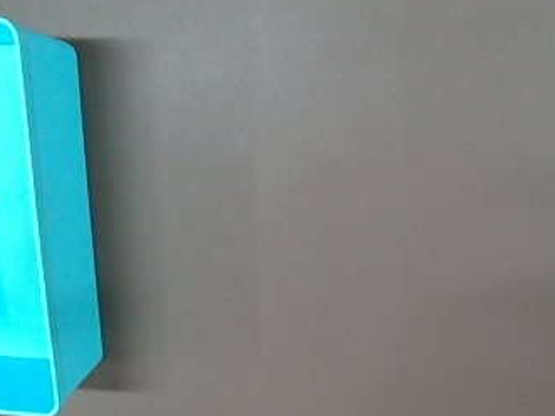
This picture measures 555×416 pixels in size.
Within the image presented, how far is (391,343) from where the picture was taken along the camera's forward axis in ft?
1.942

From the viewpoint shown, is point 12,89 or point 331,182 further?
point 12,89

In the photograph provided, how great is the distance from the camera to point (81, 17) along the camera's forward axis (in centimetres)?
60.8

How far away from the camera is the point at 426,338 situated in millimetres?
584

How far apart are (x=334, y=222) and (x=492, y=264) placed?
0.146 m

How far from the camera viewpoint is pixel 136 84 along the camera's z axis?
23.89 inches

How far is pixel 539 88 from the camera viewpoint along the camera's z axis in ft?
1.743

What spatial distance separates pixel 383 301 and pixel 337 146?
0.145 m

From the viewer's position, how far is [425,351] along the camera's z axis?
586mm

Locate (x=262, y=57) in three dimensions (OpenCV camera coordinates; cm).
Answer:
(-1.1, -12.7, 57.9)

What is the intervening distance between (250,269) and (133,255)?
113 mm

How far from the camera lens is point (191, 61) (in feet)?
1.944

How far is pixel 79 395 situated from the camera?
671 mm

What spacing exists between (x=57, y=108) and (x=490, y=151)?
362 millimetres

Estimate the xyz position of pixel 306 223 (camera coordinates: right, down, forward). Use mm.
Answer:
(27, 15, 593)

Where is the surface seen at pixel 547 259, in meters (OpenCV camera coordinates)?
(0.238, 0.044, 0.549)

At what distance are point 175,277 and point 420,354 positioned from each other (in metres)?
0.242

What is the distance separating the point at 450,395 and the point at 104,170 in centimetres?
38.3

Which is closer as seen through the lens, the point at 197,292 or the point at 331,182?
the point at 331,182

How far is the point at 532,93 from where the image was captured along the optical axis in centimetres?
53.3
